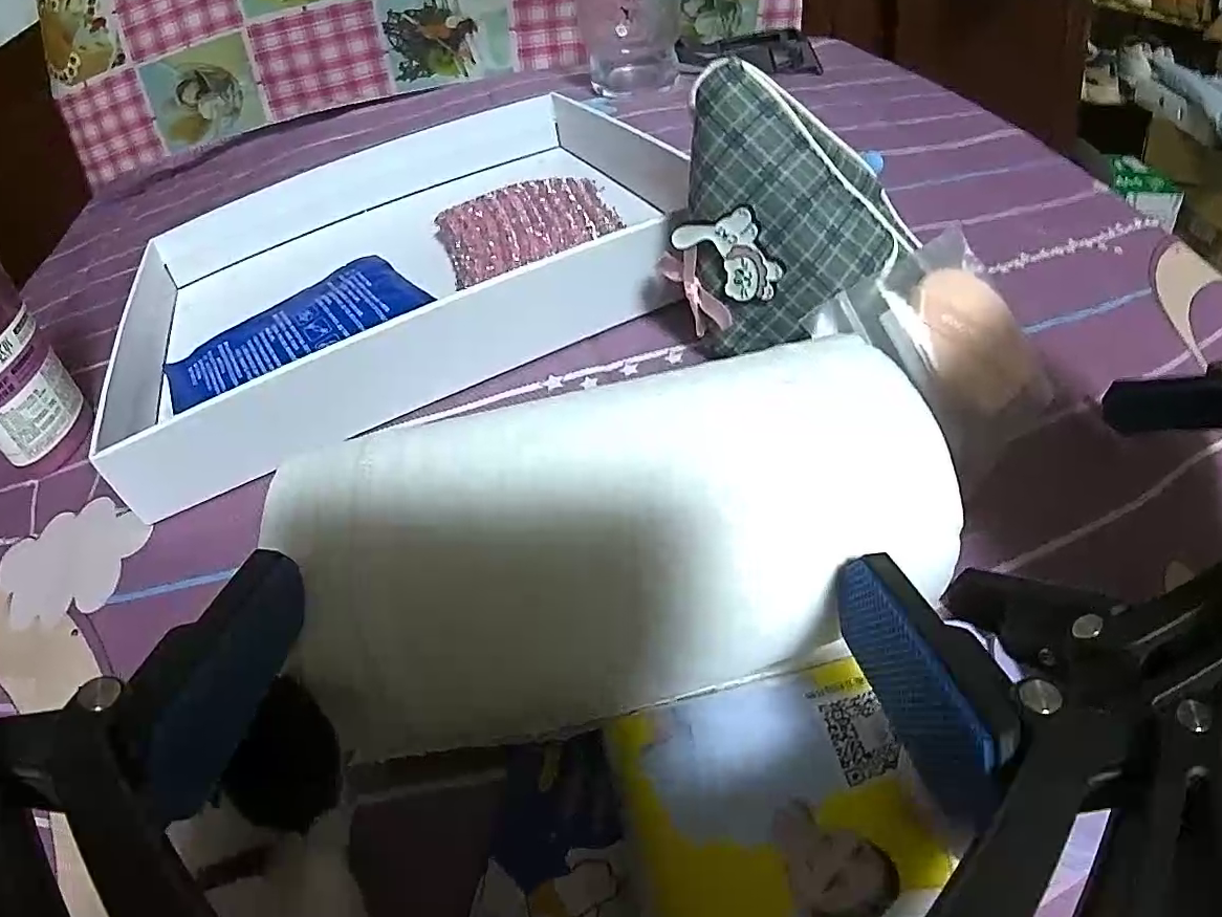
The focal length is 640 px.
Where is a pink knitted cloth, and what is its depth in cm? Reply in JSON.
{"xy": [528, 223], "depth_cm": 27.8}
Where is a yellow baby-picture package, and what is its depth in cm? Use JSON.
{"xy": [828, 831], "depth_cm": 8.8}
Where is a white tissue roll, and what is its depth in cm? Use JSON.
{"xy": [617, 518], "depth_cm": 11.5}
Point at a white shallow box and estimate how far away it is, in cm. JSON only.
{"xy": [387, 359], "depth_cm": 21.1}
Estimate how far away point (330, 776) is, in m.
0.095
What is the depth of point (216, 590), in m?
0.179
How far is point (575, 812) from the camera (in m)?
0.118
